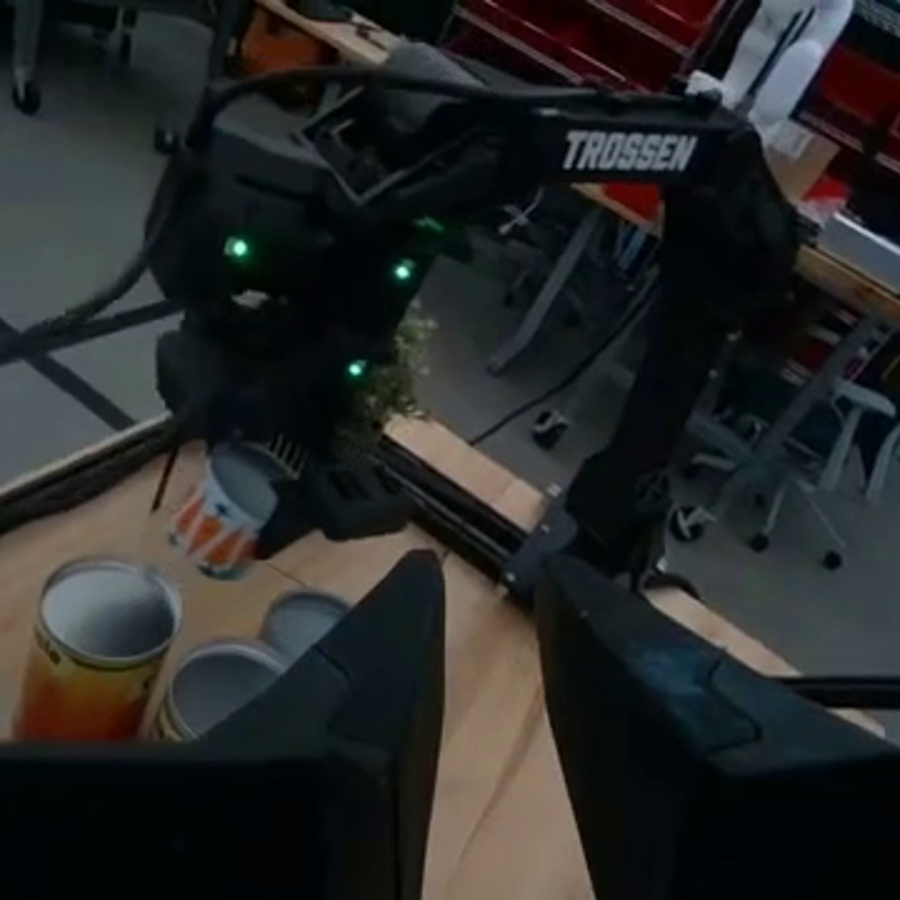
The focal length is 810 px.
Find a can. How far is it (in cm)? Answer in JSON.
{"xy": [111, 603], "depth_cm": 40.0}
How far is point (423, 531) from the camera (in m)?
0.803
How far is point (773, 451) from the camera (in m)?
2.906
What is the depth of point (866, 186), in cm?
400.7
